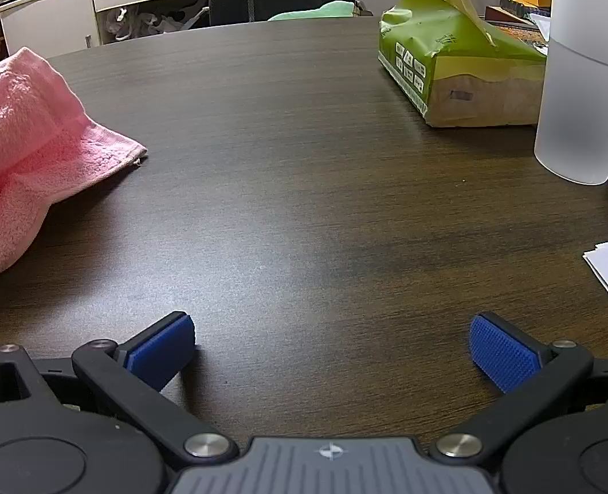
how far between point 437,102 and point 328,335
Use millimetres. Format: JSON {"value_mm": 174}
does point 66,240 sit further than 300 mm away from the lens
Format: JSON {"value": false}
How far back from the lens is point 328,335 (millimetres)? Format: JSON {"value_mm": 152}
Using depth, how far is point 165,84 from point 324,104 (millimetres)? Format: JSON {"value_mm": 151}
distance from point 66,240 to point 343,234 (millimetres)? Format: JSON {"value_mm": 140}
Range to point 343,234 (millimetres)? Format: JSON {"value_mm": 191}
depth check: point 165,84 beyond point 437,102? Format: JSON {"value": true}
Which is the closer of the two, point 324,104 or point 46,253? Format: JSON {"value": "point 46,253"}
